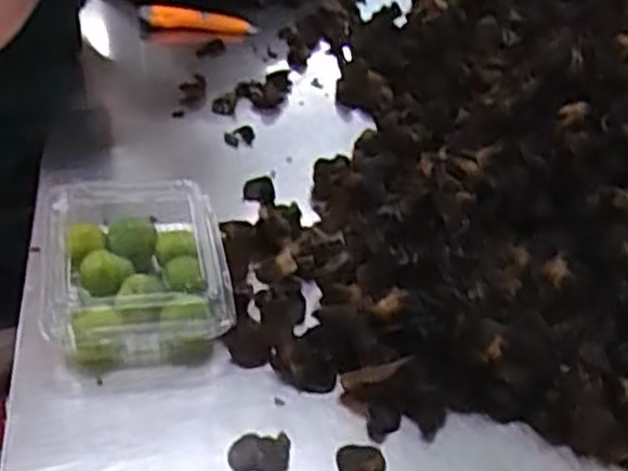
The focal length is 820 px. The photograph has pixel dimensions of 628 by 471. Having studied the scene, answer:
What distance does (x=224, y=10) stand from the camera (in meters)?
1.16

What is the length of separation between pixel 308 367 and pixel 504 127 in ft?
0.96

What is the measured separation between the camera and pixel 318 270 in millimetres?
672

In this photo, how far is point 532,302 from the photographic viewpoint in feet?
1.97

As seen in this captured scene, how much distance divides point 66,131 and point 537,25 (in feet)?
1.80

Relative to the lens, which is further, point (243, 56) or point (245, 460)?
point (243, 56)

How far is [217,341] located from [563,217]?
28.8 centimetres

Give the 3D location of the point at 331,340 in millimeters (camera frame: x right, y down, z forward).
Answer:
(13, 77, 601)

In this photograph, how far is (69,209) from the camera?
2.235ft

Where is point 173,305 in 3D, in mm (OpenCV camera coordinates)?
(-97, 49, 577)

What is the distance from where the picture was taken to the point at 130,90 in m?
1.15

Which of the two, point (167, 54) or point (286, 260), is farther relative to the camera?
point (167, 54)

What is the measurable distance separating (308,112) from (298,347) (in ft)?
1.39

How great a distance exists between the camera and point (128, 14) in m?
1.13

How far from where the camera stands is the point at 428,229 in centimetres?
66.9

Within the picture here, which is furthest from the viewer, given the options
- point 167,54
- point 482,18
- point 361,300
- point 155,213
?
point 167,54

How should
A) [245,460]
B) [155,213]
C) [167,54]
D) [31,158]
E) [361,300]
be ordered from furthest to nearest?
[167,54]
[31,158]
[155,213]
[361,300]
[245,460]

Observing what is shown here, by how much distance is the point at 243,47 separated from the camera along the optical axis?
109.7 centimetres

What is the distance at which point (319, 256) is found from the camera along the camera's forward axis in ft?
2.23

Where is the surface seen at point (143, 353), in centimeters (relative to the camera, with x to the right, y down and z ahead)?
(-12.0, 8.3, 58.7)

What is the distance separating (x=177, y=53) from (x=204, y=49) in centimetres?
4.1

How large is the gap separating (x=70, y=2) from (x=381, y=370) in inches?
20.49
